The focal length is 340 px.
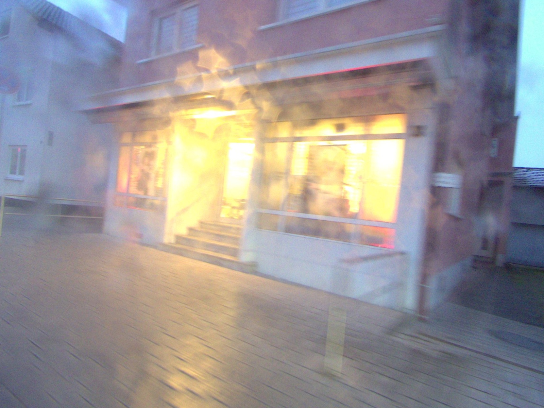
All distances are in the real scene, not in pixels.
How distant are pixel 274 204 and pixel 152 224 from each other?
12.0 ft

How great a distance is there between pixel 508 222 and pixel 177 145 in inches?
593

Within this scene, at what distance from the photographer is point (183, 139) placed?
806 centimetres

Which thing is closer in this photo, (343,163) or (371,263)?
(371,263)

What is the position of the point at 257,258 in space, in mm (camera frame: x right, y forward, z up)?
(-274, 6522, -1034)

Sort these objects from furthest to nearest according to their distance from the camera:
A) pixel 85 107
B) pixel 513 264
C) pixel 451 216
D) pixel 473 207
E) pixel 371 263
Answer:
pixel 513 264 > pixel 473 207 > pixel 85 107 > pixel 451 216 > pixel 371 263

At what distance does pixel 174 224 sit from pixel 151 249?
2.69 ft

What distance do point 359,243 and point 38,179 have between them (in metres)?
12.0

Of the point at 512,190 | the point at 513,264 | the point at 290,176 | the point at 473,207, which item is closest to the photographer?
the point at 290,176

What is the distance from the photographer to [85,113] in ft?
30.8

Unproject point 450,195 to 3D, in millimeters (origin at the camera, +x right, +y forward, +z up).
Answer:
(3594, 6661, 170)

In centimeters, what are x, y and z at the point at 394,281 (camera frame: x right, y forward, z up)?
(186, 500, -113)

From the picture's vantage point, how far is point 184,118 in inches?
298

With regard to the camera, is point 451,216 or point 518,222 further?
point 518,222

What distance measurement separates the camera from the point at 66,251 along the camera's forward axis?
6932 mm

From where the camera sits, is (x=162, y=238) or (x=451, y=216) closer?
(x=451, y=216)

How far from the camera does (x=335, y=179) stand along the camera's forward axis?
5.81 m

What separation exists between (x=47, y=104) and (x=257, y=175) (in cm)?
1005

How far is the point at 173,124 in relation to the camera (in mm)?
8224

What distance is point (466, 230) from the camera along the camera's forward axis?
32.6ft

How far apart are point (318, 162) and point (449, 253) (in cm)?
387

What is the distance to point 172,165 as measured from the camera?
7873 mm

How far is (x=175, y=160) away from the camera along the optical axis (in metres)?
7.94
